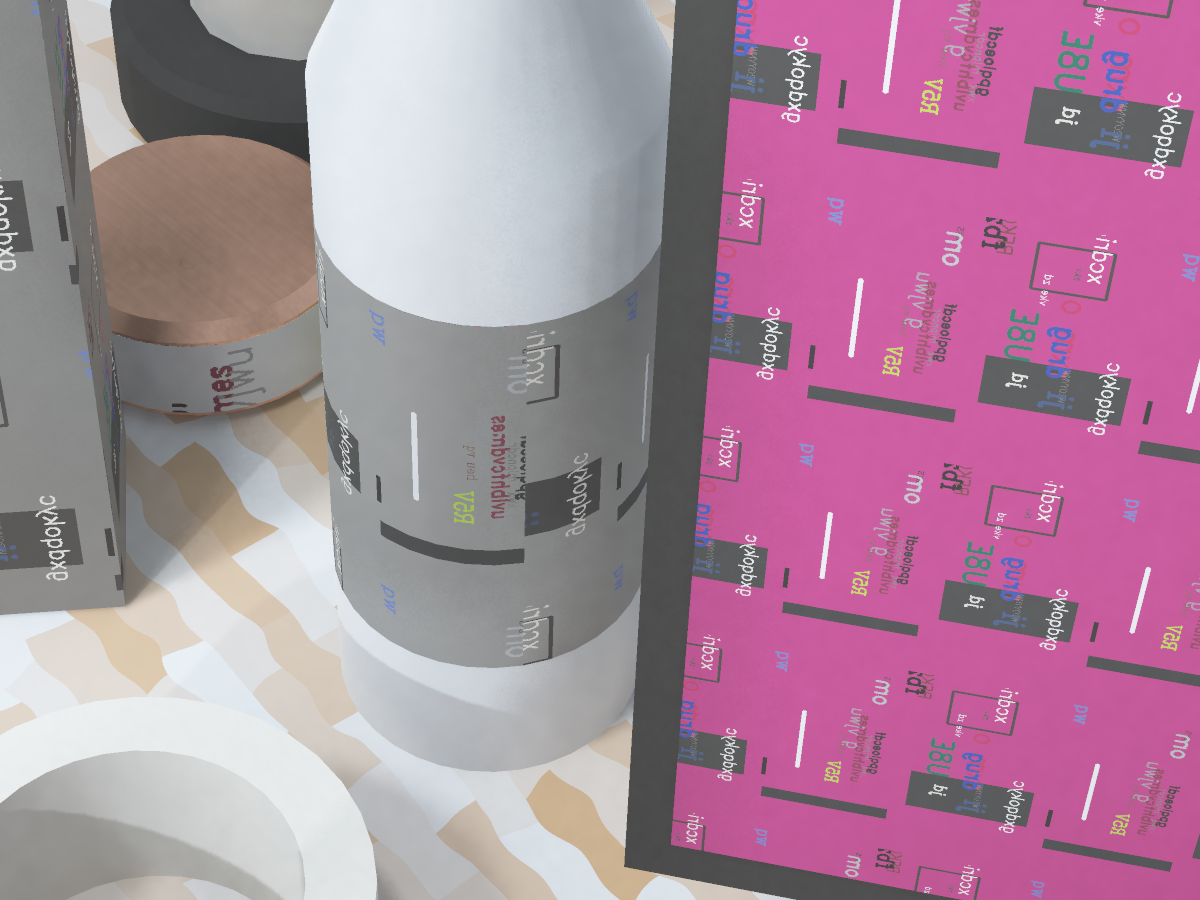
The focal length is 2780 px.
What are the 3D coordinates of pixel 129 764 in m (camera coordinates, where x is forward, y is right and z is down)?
(0.622, -0.105, 0.070)

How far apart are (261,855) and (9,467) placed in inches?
4.55

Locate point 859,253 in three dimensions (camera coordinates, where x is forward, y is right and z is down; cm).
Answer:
(42.3, 4.0, -3.0)

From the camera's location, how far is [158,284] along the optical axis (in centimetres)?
74.3

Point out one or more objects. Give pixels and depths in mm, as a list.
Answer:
- can (209, 273): 747 mm

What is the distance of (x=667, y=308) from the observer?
440mm

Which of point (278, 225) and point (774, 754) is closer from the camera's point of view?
point (774, 754)

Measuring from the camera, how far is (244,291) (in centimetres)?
74.2

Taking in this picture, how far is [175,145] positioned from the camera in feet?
2.57

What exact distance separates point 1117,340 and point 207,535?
0.36 m

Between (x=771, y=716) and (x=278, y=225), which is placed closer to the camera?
(x=771, y=716)

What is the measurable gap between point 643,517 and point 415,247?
0.12 meters

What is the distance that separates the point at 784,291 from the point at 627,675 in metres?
0.27

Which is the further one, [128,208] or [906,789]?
[128,208]

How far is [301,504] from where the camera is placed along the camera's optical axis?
73.7cm

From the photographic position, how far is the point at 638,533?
2.130 feet

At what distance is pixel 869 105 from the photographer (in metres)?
0.40

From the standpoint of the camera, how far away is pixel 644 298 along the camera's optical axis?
1.936ft
